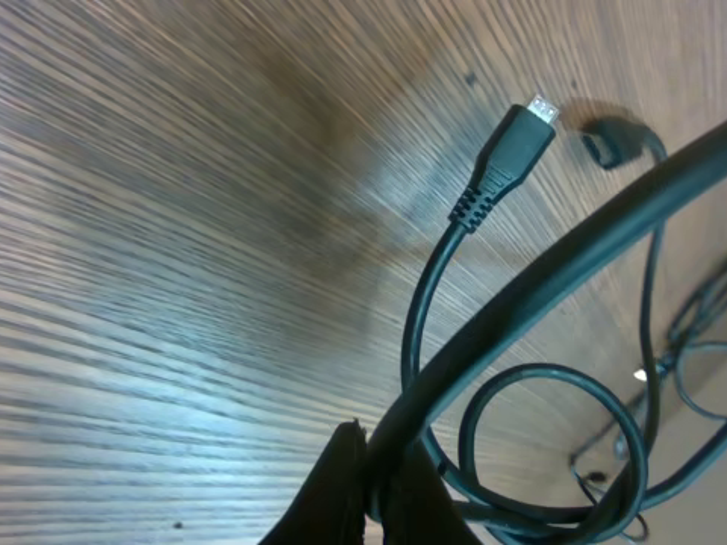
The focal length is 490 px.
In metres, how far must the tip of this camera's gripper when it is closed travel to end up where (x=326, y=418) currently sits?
0.133

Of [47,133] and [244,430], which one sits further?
[244,430]

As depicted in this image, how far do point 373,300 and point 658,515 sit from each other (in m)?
0.879

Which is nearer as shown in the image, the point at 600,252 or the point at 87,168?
the point at 600,252

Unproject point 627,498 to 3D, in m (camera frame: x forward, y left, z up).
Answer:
(0.142, -0.079, -0.067)

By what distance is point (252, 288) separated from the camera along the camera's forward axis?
0.512 feet

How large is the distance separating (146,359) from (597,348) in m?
0.345

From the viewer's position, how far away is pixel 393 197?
0.545 feet

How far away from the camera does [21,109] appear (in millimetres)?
98

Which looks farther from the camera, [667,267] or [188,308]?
[667,267]

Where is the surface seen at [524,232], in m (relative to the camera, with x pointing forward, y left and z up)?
(0.225, -0.075, 0.019)

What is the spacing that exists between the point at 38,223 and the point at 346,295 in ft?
0.325

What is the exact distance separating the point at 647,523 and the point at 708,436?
17.8cm

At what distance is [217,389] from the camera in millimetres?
174

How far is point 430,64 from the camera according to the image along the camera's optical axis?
143 millimetres

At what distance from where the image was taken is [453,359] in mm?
77

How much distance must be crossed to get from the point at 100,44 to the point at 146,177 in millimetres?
30

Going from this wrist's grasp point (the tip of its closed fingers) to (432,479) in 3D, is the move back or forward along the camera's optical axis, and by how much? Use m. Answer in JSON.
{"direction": "back", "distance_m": 0.025}

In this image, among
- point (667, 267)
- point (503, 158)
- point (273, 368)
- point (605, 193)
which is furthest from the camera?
point (667, 267)

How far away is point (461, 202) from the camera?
142mm

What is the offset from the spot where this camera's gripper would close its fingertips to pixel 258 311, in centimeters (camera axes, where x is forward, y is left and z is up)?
(6.8, 3.6, 2.1)

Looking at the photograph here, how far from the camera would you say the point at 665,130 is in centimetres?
24.2

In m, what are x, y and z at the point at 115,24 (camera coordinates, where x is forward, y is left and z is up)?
(0.098, 0.049, 0.049)

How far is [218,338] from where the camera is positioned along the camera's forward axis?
16.0 centimetres

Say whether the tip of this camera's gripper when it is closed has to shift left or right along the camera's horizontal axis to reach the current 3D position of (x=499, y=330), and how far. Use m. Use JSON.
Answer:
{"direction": "right", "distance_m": 0.019}

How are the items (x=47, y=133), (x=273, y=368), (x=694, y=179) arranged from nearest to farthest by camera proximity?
(x=694, y=179) → (x=47, y=133) → (x=273, y=368)
